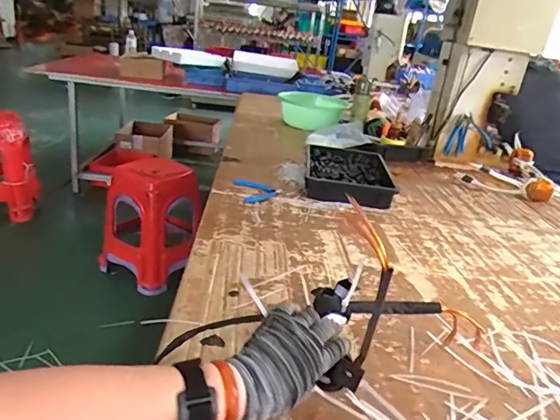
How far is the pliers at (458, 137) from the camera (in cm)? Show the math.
Edges: (465, 113), (455, 155)
Real size parallel to the image plane ≈ 16.2 cm
Size in the image = sqrt((465 - 455)^2 + (155 - 113)^2) = 43 px
Focal length ≈ 460 px
Distance = focal length * real size / size in the image = 460 * 16.2 / 43 = 173.3 cm
